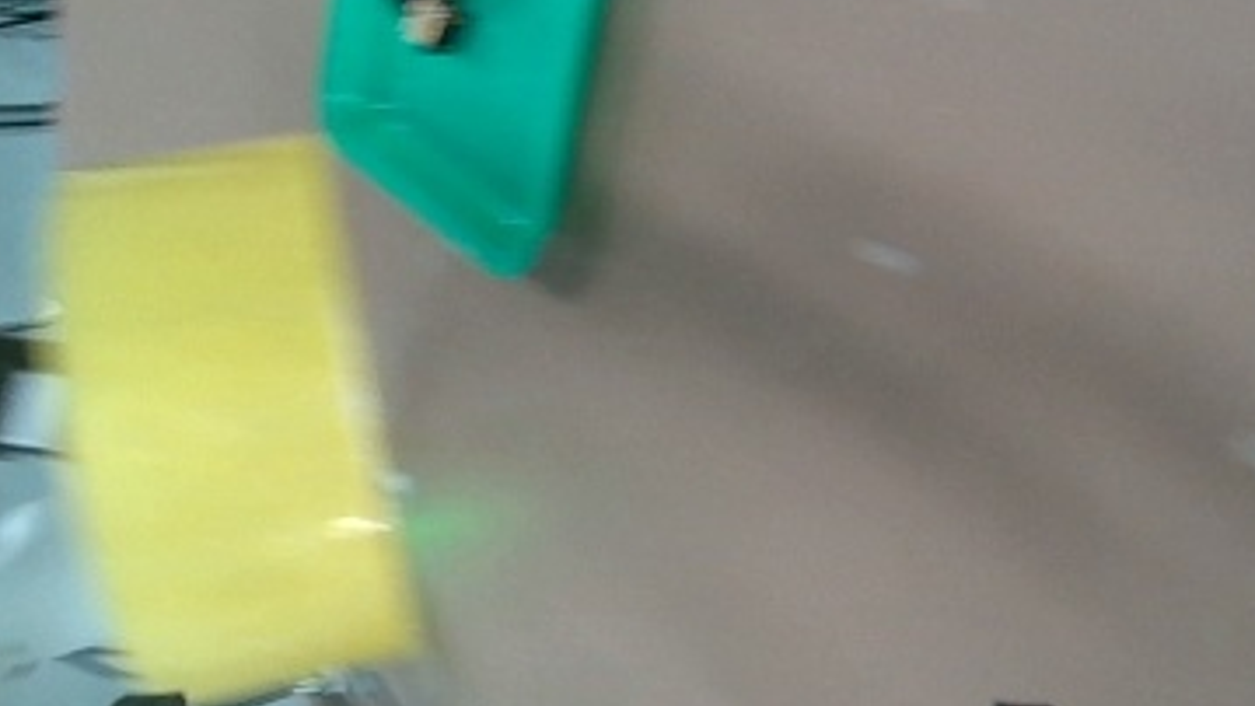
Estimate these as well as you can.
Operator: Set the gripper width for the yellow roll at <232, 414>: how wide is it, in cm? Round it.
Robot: 6 centimetres
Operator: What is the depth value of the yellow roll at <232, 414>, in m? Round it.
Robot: 0.26 metres
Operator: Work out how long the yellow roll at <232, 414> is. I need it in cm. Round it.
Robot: 11 centimetres
